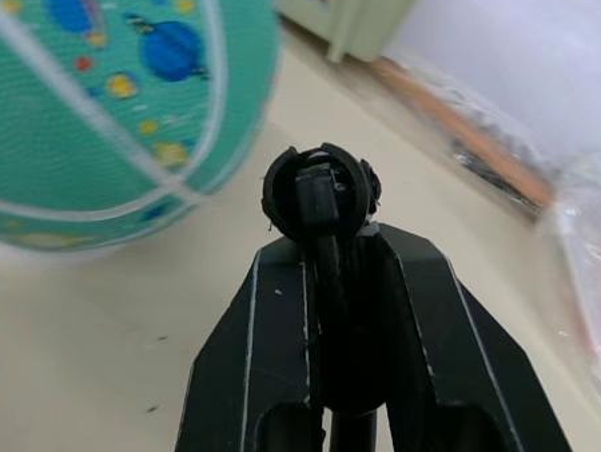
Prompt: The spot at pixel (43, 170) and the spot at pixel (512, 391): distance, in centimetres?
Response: 15.3

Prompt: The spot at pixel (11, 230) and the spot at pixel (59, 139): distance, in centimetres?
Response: 4.2

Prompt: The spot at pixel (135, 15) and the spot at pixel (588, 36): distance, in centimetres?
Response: 48.7

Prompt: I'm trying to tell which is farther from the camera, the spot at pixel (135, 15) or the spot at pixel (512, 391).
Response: spot at pixel (135, 15)

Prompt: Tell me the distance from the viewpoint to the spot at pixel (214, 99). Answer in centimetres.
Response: 19.0

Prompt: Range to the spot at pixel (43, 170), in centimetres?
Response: 16.4

